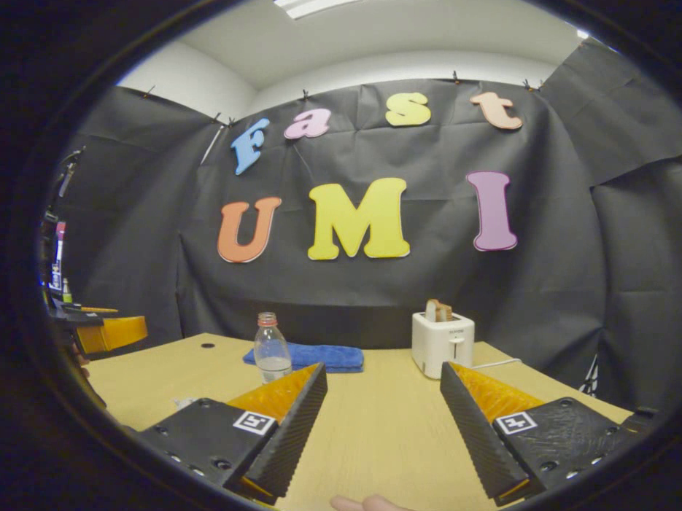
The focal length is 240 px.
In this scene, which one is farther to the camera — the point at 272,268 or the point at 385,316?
the point at 272,268

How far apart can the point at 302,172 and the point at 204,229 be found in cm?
61.7

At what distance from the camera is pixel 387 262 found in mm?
743

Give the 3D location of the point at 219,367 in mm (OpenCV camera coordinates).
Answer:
(-365, 343, 531)

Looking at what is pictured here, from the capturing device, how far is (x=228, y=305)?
3.088 feet

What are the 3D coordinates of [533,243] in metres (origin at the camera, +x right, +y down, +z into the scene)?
(0.574, -0.050, 0.536)

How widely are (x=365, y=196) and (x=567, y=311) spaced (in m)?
0.821

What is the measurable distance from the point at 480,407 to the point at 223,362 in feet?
2.335

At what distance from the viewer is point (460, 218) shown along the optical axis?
65.2cm

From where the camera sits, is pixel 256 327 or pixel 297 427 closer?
pixel 297 427

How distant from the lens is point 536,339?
1.625ft

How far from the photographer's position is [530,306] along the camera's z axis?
527mm

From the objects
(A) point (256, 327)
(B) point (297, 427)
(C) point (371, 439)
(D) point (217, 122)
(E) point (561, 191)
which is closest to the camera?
(B) point (297, 427)

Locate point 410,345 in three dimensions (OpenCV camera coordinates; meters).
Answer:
(0.222, 0.342, 0.711)

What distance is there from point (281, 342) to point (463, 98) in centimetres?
117.7

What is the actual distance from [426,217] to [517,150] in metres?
0.451

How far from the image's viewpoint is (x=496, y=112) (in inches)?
24.52

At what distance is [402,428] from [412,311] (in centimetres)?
45.9

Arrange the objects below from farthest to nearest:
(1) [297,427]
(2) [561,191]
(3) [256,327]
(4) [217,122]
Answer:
(4) [217,122], (3) [256,327], (2) [561,191], (1) [297,427]

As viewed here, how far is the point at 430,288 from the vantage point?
682mm

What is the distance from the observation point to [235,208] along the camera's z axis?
1024 mm

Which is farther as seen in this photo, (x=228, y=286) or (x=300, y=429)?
(x=228, y=286)

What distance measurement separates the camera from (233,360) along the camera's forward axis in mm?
595
